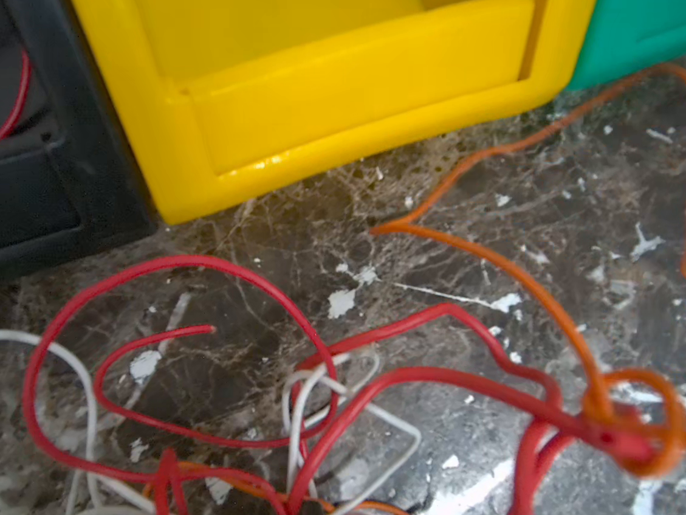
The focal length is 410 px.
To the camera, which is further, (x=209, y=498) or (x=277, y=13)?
(x=277, y=13)

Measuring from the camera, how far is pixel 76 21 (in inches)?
2.79

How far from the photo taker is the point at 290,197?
137 mm

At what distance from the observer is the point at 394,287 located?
138mm

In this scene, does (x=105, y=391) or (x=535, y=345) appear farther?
(x=535, y=345)

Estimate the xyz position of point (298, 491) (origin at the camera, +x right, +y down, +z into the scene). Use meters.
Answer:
(-0.010, 0.048, 0.085)

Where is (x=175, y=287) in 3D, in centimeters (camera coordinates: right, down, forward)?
(-5.3, 0.9, 12.2)

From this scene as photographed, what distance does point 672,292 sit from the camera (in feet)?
0.528

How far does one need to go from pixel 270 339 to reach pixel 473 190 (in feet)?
0.281

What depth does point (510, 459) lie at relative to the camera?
133mm

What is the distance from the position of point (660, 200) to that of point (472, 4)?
10.8 centimetres

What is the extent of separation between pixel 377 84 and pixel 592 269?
10.2 cm

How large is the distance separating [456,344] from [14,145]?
130mm

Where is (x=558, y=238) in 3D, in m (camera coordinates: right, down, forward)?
(0.073, -0.005, 0.156)

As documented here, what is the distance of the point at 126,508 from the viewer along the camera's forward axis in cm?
10.3

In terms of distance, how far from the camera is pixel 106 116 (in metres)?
0.079

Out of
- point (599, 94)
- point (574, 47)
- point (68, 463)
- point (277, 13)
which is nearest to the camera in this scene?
point (68, 463)

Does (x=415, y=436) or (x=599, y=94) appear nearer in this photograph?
(x=415, y=436)

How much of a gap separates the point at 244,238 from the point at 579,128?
12.9 cm

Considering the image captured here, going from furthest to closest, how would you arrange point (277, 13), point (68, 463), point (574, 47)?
1. point (277, 13)
2. point (574, 47)
3. point (68, 463)

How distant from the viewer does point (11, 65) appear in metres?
0.124

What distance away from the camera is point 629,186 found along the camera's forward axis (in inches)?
6.60

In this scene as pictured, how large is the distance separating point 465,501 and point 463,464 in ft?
0.033
